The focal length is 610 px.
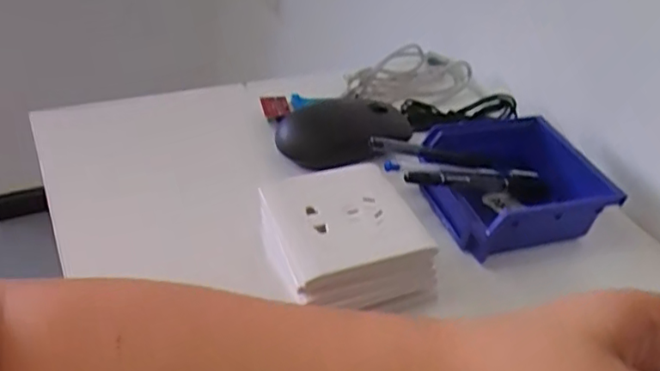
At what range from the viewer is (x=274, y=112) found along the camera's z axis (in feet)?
1.664

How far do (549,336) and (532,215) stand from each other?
0.570 ft

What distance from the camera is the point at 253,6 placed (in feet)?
2.250

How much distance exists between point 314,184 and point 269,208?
0.033 m

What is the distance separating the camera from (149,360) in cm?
25.2

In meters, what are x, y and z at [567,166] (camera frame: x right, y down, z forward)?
(0.171, -0.014, 0.438)

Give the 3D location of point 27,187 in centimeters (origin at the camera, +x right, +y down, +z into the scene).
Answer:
(-70.7, 0.5, 142.3)

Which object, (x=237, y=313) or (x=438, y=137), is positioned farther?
(x=438, y=137)

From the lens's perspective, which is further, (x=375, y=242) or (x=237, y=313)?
(x=375, y=242)

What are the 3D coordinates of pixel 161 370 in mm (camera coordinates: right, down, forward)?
(-70, 76, 250)

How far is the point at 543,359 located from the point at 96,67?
0.387 metres

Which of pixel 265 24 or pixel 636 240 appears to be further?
pixel 265 24

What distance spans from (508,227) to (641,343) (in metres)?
0.159

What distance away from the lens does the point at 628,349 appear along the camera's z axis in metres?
0.234

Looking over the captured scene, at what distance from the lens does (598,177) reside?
417 millimetres

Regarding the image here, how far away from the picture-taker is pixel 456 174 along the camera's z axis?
1.384ft

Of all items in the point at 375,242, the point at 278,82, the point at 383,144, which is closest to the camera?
the point at 375,242

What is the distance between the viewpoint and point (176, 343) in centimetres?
25.5

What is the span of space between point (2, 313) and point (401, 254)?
202 millimetres

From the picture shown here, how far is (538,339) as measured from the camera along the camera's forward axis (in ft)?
0.755

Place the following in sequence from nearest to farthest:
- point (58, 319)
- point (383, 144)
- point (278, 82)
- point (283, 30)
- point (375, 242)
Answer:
point (58, 319)
point (375, 242)
point (383, 144)
point (278, 82)
point (283, 30)

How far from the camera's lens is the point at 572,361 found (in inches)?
8.91

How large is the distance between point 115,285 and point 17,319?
0.042 m
